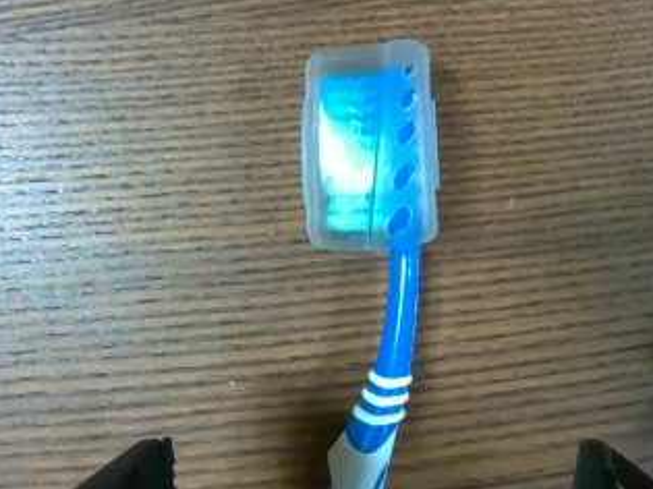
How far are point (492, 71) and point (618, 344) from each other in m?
0.063

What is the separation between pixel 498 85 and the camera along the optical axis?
0.440 feet

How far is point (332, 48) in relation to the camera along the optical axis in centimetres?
13.1

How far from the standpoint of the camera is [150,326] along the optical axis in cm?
13.6

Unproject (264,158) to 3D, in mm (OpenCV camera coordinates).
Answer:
(-12, -17, 135)

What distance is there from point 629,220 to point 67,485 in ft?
0.412

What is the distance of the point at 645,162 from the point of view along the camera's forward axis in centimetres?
13.5

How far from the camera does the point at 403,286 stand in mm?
126

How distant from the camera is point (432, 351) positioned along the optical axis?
13.6 centimetres

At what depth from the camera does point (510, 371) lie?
137 mm

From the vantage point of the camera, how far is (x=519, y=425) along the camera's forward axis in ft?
0.450

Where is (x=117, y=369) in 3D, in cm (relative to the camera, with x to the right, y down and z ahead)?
(-4.1, 2.5, 13.6)

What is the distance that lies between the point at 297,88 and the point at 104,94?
0.037m

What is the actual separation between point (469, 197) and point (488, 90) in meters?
0.022

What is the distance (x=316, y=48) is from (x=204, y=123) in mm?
27

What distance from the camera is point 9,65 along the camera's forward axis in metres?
0.134

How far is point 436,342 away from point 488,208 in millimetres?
29

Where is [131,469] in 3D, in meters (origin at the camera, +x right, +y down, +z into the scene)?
(-0.023, 0.027, 0.083)
